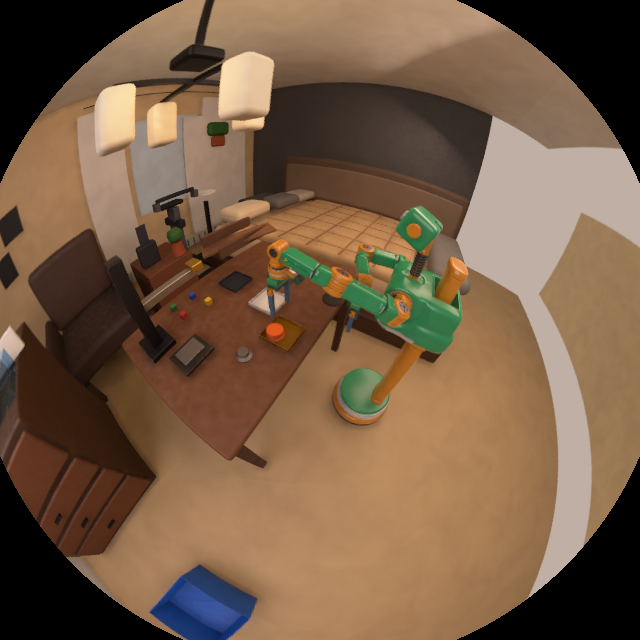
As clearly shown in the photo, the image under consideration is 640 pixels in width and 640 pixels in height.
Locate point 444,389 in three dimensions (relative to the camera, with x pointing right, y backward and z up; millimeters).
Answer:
(1116, -1580, -623)

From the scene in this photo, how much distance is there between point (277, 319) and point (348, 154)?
123.13 inches

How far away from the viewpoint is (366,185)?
251.4 centimetres

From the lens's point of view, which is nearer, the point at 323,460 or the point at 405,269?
the point at 405,269

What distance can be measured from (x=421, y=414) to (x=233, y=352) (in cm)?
145.4

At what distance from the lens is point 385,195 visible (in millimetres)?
2490

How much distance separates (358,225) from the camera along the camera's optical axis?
7.337 ft

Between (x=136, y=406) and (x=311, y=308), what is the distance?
5.432 feet

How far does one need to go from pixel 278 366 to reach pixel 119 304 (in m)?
1.692

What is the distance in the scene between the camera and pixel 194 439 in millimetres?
1109

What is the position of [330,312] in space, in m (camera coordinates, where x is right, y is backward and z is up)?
(0.049, -0.983, 0.035)

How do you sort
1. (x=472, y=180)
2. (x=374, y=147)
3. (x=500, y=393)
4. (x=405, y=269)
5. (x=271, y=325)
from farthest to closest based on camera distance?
(x=374, y=147) → (x=472, y=180) → (x=500, y=393) → (x=271, y=325) → (x=405, y=269)

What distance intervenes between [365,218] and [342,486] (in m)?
2.829

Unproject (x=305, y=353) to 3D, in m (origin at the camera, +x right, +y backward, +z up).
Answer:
(-0.057, -0.814, -0.131)

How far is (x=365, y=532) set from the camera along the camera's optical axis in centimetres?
79.5

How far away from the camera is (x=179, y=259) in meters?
1.547

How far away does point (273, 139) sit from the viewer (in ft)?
9.113

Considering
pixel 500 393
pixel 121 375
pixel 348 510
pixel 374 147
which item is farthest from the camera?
pixel 374 147

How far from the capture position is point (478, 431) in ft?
4.185

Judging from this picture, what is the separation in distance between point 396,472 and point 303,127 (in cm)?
454.7

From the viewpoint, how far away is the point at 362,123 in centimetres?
210.1

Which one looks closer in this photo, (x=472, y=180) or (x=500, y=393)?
(x=500, y=393)
